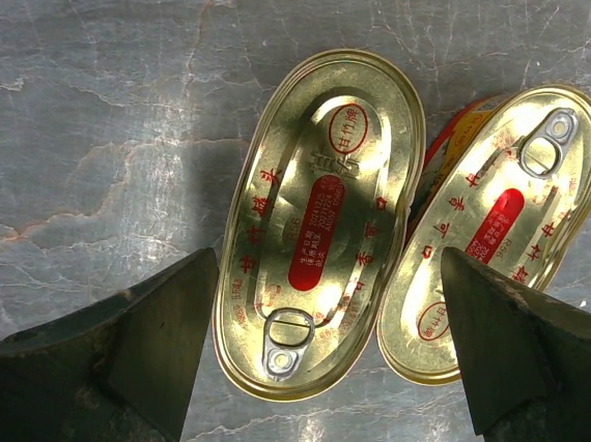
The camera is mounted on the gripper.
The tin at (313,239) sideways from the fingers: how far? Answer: 0.5cm to the left
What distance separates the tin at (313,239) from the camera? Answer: 16.5cm
